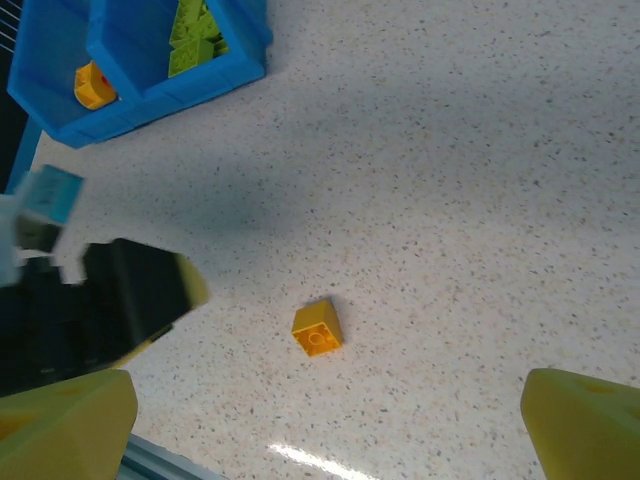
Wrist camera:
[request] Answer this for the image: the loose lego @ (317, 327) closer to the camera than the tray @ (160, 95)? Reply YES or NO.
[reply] YES
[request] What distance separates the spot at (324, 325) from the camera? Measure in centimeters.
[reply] The camera is 31.4 cm from the spot at (324, 325).
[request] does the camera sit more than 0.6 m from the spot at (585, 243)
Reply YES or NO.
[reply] NO
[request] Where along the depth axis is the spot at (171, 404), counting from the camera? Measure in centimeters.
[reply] 39.6 cm.
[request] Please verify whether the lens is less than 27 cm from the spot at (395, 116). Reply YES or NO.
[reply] NO
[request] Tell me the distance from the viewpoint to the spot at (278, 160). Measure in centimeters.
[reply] It's about 40.5 cm away.
